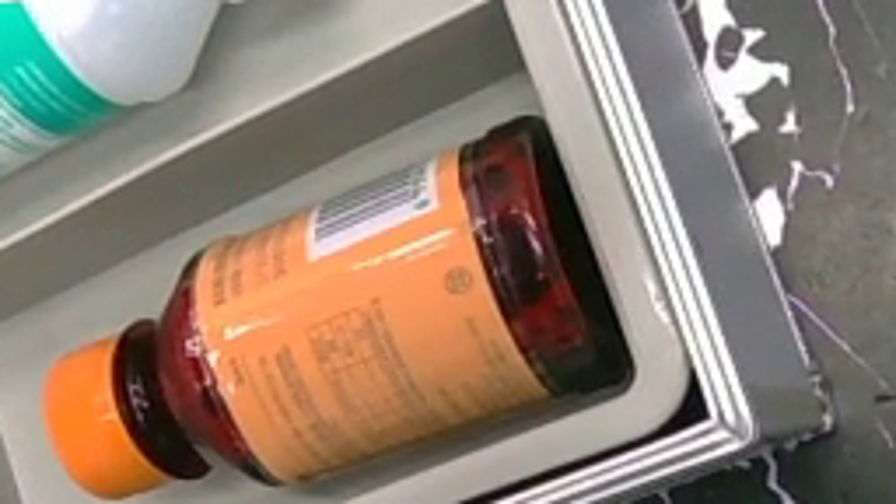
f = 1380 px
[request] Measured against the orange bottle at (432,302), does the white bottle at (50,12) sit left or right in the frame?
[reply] left
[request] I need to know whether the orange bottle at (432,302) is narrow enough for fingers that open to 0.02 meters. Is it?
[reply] no
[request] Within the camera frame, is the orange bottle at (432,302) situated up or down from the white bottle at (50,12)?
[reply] down
